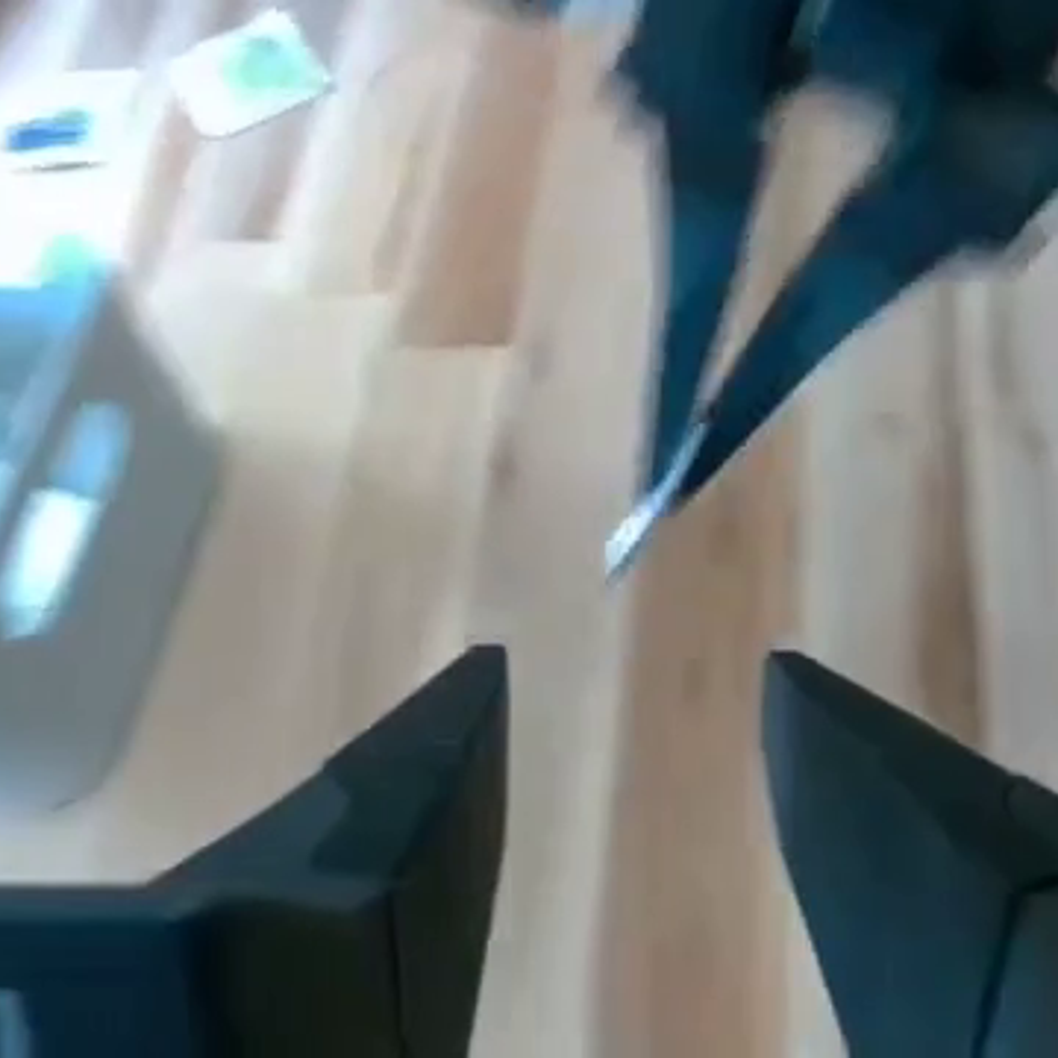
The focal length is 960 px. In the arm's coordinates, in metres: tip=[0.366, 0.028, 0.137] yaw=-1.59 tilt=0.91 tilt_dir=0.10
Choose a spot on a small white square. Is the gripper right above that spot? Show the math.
Small white square: pixel (248, 74)
Going straight down, the gripper lands at: (699, 914)
Offset right in the image ≈ -0.151 m
Offset up in the image ≈ 0.309 m
Image right, in the arm's axes = (cos(yaw), sin(yaw)) = (cos(-1.59), sin(-1.59)) = (-0.019, -1.000)
Image up, in the arm's axes = (-sin(yaw), cos(yaw)) = (1.000, -0.019)
Move = offset right × image right + offset up × image up = -0.151 × (-0.019, -1.000) + 0.309 × (1.000, -0.019) = (0.312, 0.145) m
New position = tip + move = (0.366, 0.028) + (0.312, 0.145) = (0.678, 0.173) m
Distance to move = √(0.312² + 0.145²) = 0.344 m
Lined up (within 0.02 m)? 0.344 ≥ 0.02, so no
